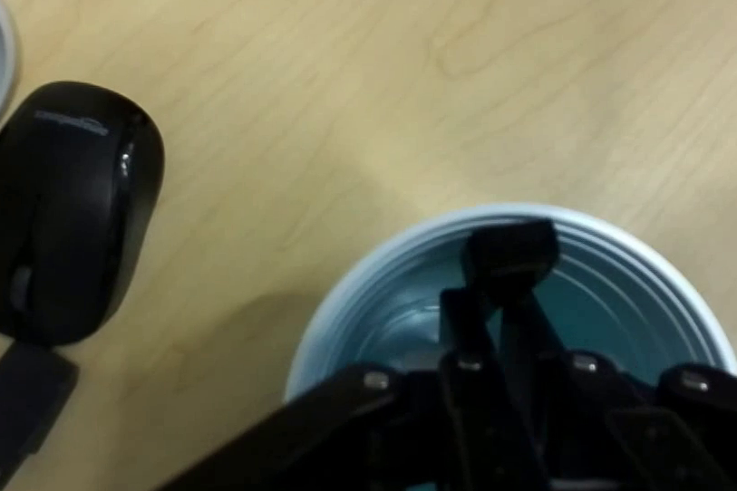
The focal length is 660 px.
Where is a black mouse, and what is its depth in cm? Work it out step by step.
Pixel: (67, 183)
Opposite edges: (16, 338), (98, 86)
Size in pixels = sqrt((98 - 16)^2 + (338 - 86)^2) = 265 px
Physical size ≈ 9.5 cm
Distance = focal length * physical size / size in pixels = 660 * 9.5 / 265 = 23.7 cm
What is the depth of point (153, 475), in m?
0.248
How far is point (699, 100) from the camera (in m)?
0.271
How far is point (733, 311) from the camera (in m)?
0.262
